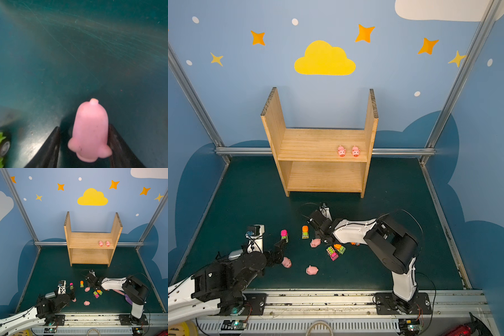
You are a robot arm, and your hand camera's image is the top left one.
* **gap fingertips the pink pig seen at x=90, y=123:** 2.1 cm
